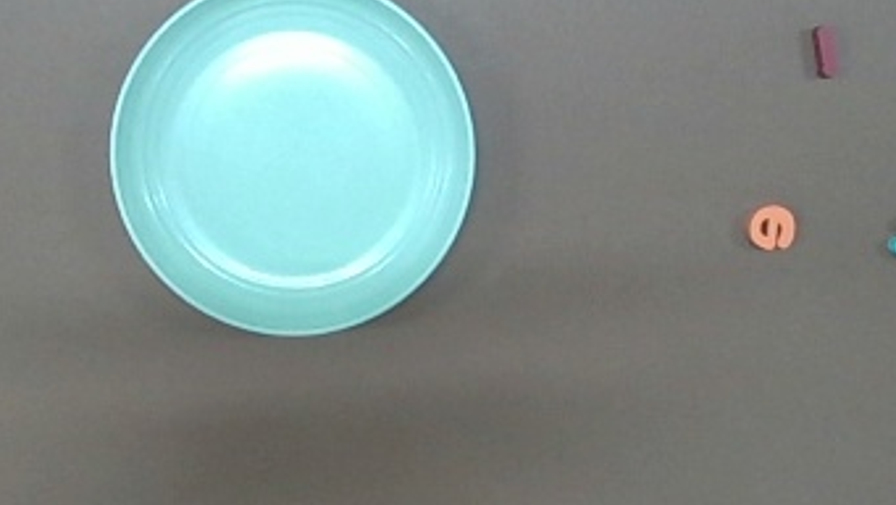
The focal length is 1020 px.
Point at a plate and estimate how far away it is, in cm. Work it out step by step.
Location: (290, 122)
Endpoints: (111, 152), (474, 152)
Size in the image = 474 − 111 = 363 px
Physical size ≈ 19.8 cm
Distance from the camera = focal length × physical size / size in the image = 1020 × 19.8 / 363 = 55.6 cm
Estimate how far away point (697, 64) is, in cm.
56.7
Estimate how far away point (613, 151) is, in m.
0.574
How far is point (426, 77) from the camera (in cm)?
55.8
